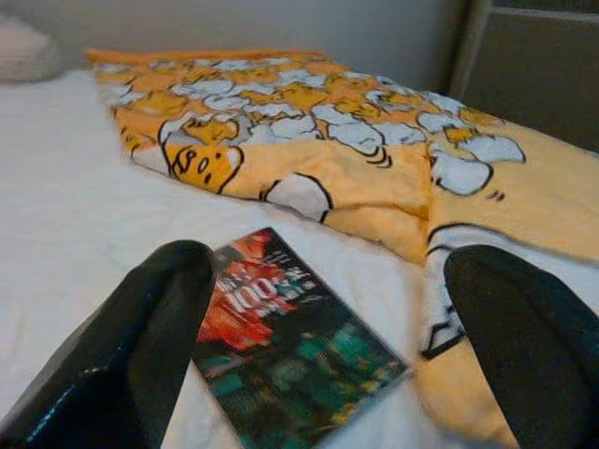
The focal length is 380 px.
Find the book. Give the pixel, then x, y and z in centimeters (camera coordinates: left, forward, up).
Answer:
[290, 336], at (1.0, 31.9, -9.2)

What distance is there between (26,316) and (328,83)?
86.1 cm

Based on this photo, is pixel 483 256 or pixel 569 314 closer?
pixel 569 314

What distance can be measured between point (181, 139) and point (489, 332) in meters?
0.62

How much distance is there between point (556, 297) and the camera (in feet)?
0.23

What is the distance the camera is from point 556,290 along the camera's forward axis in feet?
0.24

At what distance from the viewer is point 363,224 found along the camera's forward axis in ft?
1.42

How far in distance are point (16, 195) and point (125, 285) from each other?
1.779 ft

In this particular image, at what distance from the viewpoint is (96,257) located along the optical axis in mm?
402

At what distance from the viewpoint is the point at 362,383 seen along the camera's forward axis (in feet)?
0.96

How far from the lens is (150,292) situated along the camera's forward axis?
7.0 cm

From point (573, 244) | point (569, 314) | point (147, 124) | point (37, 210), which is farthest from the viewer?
point (147, 124)

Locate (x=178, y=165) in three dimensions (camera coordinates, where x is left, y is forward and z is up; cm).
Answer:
(17.3, 53.4, 8.4)

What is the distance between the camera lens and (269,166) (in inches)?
20.22

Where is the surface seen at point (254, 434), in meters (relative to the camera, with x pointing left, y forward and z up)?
(0.033, 0.262, -0.143)

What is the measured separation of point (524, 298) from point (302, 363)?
25.1 cm

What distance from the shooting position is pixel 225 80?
3.166ft

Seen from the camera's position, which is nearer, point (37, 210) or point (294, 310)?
point (294, 310)
